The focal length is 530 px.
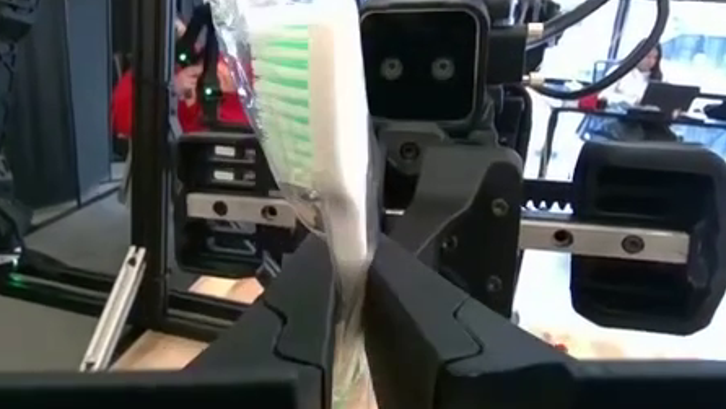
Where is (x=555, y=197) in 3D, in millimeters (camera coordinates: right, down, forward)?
(66, -3, 191)

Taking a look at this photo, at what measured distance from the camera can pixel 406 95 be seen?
197mm

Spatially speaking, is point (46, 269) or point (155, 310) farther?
point (46, 269)

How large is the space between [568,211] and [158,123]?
1.517 feet

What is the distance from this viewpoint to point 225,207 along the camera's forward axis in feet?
0.653

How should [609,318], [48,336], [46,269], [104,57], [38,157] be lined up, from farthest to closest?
1. [104,57]
2. [38,157]
3. [46,269]
4. [48,336]
5. [609,318]

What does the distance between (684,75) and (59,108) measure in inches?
166.07

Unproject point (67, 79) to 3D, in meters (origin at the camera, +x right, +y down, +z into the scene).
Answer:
(-1.757, -0.744, 2.930)

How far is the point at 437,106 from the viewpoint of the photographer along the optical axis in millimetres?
195

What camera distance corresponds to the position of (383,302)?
0.086 meters

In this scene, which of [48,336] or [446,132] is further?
[48,336]

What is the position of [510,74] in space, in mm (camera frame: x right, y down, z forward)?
(53, -48, 196)

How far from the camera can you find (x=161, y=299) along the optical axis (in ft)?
1.995

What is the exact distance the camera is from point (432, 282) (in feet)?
0.273

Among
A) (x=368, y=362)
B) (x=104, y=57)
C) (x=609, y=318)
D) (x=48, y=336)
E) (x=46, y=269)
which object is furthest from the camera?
(x=104, y=57)

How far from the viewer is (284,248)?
202 mm

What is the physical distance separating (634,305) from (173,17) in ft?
1.626

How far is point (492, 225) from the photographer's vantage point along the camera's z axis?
0.549 feet

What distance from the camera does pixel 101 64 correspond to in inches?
126.04

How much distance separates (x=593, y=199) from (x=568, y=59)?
426.2 cm

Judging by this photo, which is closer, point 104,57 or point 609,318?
point 609,318

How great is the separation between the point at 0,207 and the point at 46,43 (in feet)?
8.751

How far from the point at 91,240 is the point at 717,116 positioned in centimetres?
381.7
